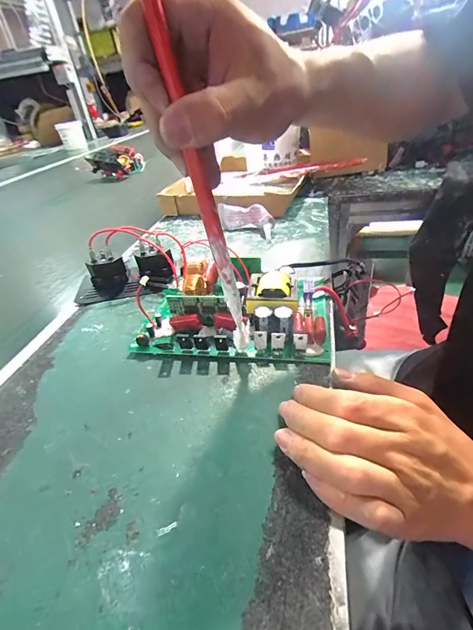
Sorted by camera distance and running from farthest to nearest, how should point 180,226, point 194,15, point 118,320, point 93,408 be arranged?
point 180,226, point 118,320, point 93,408, point 194,15

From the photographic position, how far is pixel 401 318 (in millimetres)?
896

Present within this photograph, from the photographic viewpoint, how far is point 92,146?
2.175m

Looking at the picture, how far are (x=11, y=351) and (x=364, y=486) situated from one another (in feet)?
4.991

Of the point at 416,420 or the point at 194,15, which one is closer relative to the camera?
the point at 194,15

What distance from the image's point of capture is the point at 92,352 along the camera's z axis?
0.292 metres

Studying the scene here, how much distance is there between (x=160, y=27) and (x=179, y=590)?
0.262 metres

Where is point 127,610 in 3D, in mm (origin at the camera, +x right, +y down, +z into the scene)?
(-48, 132, 144)

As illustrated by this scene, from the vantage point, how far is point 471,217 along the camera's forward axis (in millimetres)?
545

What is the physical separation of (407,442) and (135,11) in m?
0.266

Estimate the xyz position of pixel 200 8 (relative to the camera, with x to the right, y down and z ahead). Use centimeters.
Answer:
(-1.8, -15.1, 15.9)

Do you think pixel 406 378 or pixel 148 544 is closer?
pixel 148 544

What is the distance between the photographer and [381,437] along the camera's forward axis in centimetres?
17.8

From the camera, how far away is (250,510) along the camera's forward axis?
17.3 centimetres

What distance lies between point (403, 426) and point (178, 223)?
0.471 meters

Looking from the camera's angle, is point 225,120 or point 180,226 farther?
point 180,226

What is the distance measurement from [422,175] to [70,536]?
0.715 m

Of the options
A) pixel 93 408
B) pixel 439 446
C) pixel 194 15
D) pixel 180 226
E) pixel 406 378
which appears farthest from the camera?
pixel 180 226

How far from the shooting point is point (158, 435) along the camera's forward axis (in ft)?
0.710

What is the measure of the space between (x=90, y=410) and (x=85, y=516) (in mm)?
76

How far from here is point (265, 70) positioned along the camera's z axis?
17.8 cm

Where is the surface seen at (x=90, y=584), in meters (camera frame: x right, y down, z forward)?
(-0.069, 0.128, 0.153)

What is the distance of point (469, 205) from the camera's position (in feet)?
1.755
